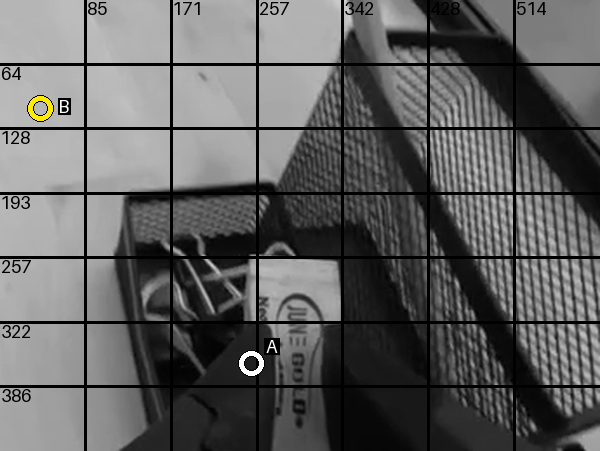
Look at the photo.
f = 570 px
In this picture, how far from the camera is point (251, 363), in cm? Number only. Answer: 8.4
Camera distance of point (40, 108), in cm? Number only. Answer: 22.3
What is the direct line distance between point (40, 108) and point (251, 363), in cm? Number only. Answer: 18.4
